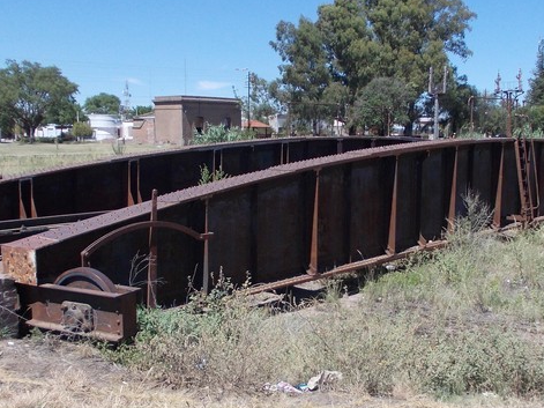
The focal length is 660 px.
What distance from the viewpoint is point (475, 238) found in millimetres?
10429

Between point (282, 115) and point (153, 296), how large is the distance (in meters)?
57.0

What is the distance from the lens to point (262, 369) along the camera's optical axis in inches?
201

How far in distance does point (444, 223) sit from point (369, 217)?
7.18 feet

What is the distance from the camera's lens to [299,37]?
5962 cm

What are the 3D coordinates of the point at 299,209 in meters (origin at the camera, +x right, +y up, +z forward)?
(0.36, -0.08, 8.50)

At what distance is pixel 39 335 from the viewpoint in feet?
19.0

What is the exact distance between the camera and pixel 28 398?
13.2 feet

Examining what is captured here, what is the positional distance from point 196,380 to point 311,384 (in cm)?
88

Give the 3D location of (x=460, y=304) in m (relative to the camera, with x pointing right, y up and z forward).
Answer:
(2.35, -1.25, 8.10)

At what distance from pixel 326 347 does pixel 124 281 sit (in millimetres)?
2316

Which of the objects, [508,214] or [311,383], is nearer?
[311,383]

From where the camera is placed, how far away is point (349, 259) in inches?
364

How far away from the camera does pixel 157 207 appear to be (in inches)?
267

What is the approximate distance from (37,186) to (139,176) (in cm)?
164

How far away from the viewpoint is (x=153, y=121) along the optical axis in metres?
76.2

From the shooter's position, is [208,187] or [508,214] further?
[508,214]

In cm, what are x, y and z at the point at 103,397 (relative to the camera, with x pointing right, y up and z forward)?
(-109, -125, 428)

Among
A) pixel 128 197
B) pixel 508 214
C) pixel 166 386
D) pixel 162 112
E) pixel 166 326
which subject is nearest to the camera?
pixel 166 386

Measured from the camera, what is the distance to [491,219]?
12.4 m

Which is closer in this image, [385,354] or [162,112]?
[385,354]

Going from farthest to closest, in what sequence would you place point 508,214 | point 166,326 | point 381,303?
point 508,214
point 381,303
point 166,326

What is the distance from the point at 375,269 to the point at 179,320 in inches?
193
